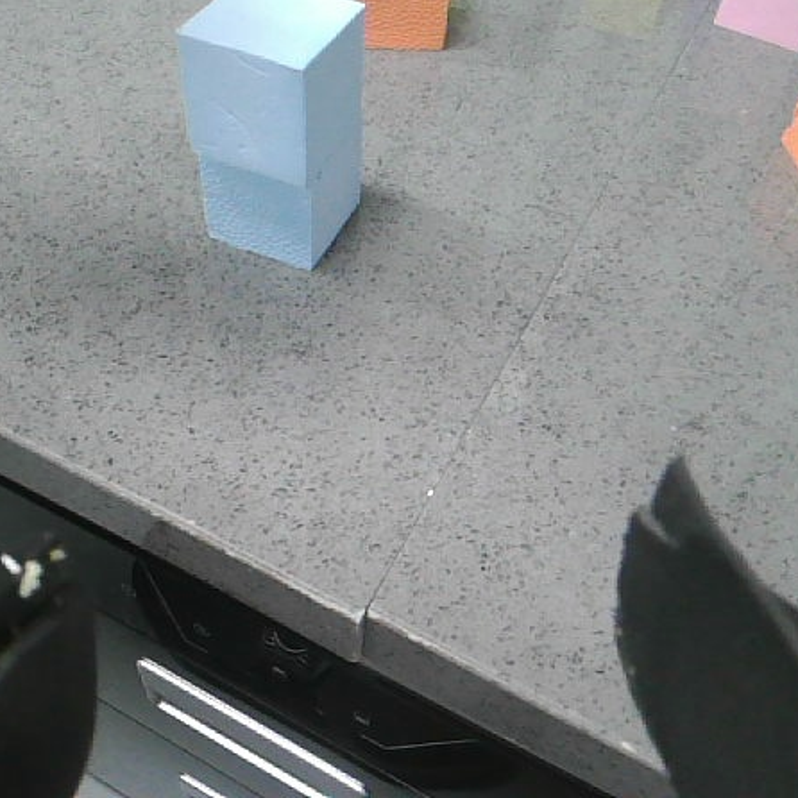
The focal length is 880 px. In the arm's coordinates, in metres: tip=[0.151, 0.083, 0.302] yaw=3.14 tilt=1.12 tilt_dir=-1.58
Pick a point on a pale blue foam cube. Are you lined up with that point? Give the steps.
Pale blue foam cube: at (274, 50)
Where the gripper would land if it went straight down: below the picture
Error right in the picture ~ -0.023 m
Error up in the picture ~ 0.274 m
Picture right, in the arm's axes = (cos(yaw), sin(yaw)) = (cos(3.14), sin(3.14)) = (-1.000, 0.002)
Picture up, in the arm's axes = (-sin(yaw), cos(yaw)) = (-0.002, -1.000)
Move = error right * picture right + error up * picture up = -0.023 * (-1.000, 0.002) + 0.274 * (-0.002, -1.000) = (0.022, -0.274) m
New position = tip + move = (0.151, 0.083) + (0.022, -0.274) = (0.173, -0.191) m
Length of the move = sqrt(0.022**2 + (-0.274)**2) = 0.275 m
Lined up (within 0.02 m)? 0.275 >= 0.02, so no
